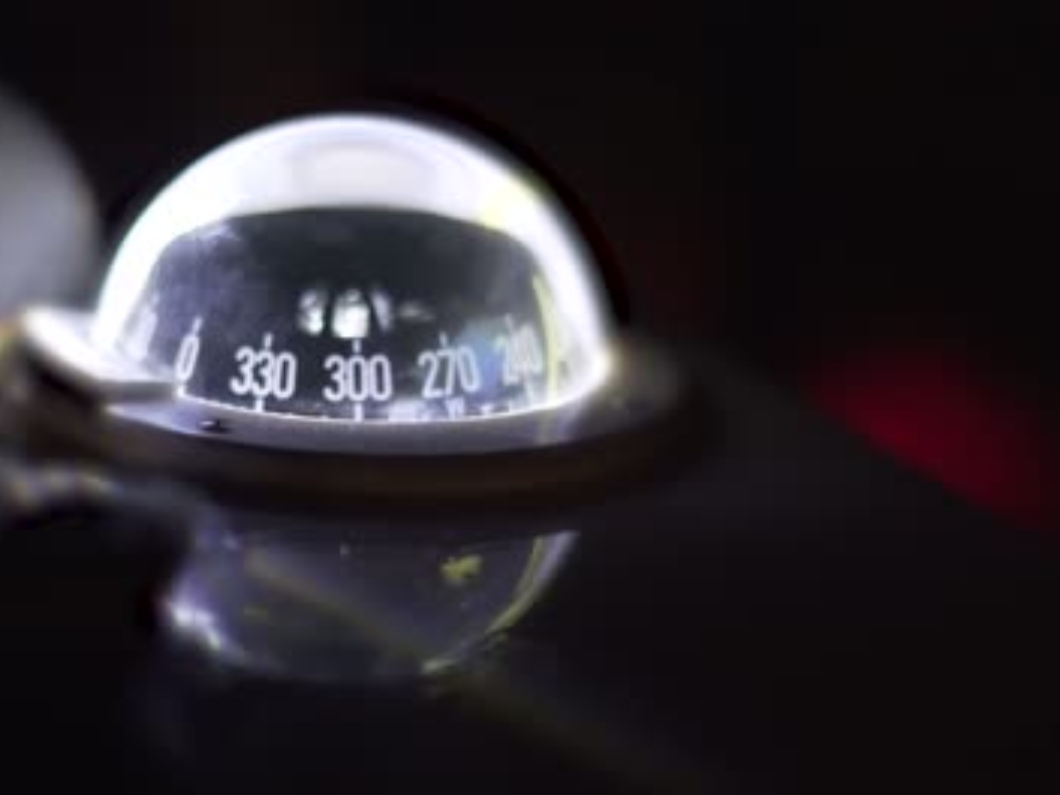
**Question:** what length is the clear glass dome seen at (356, 278)
Roughly is fine. Tell me briefly.
**Answer:** 10 cm.

